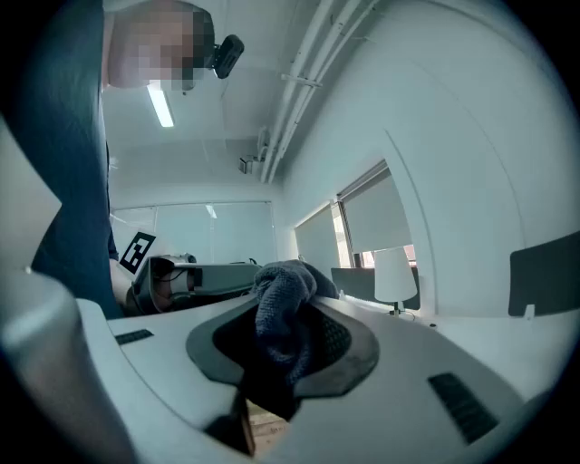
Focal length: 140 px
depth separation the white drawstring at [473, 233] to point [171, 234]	No white drawstring in this image
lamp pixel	[396, 275]
